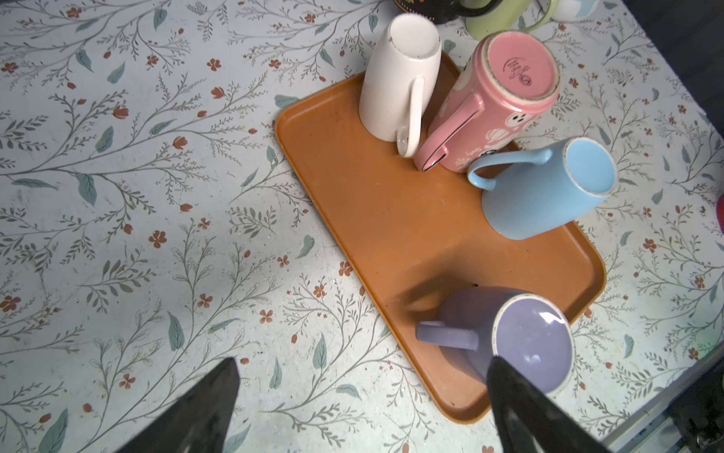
Operator: Cropping in from just one edge, from which edge, bottom or top, would the white mug near (x=401, y=76) survive longer than the purple mug near (x=491, y=321)?
Robot: Bottom
Operator: Scanning the image from left to right, would you reach the purple mug near (x=491, y=321) before or after the gripper?
Robot: After
